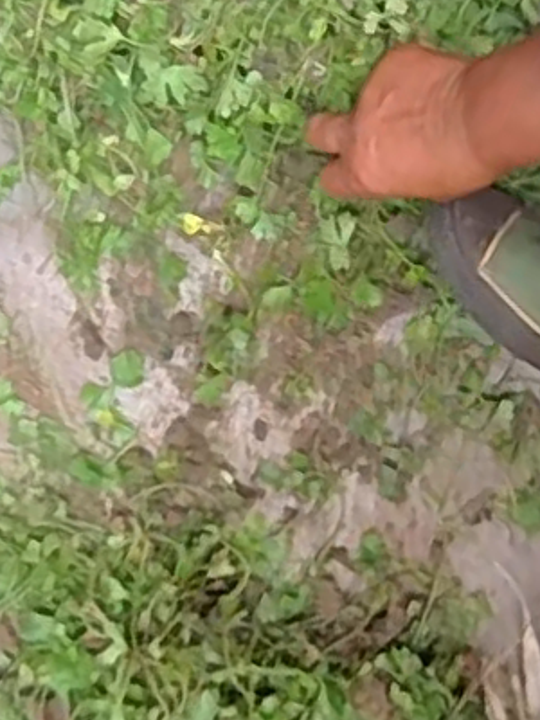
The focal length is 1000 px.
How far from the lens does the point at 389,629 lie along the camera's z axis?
57.1 centimetres

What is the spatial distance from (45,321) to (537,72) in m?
0.334

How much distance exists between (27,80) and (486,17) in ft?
0.959

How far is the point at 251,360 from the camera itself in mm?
602

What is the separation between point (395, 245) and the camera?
59.8cm

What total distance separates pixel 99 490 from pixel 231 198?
189mm

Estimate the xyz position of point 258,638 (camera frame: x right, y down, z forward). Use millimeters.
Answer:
(-6, 145, 561)

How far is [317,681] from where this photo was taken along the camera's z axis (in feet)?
1.799

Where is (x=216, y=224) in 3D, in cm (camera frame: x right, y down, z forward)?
(-3.3, -8.4, 61.1)

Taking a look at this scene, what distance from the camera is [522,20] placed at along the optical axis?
62.6cm

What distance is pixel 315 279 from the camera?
59.6 cm

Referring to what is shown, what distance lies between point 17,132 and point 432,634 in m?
0.389

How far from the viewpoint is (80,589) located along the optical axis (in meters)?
0.566

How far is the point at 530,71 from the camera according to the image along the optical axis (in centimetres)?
42.7

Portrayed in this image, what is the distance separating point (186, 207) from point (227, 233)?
3.2 cm

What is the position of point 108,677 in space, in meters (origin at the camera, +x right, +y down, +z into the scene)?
(-0.083, 0.161, 0.551)

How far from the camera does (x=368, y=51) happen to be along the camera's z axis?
1.897 feet
